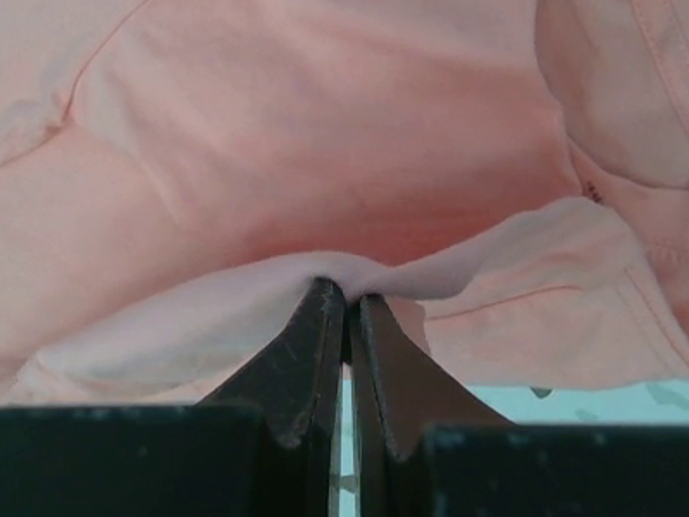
For pixel 52,233 and pixel 517,97, which is farther from the camera? Use a full sentence. -> Out of pixel 52,233 and pixel 517,97, the one further from the camera is pixel 52,233.
Depth comparison between pixel 648,87 and pixel 107,114: which is farther? Use a full sentence. -> Checking pixel 648,87 against pixel 107,114, the farther from the camera turns out to be pixel 107,114.
Distance, pixel 326,392 to pixel 648,87 (centimeters)? Roughly is fine. Tell me briefly. -> Straight-line distance, pixel 326,392 to pixel 648,87: 18 cm.
Pixel 291,93 or pixel 326,392, farther from camera? Use a full sentence. -> Comparing how far pixel 291,93 and pixel 326,392 are from the camera, the farther is pixel 291,93.
From the camera's point of view, is pixel 505,319 more than 41 cm away? (yes/no) -> No
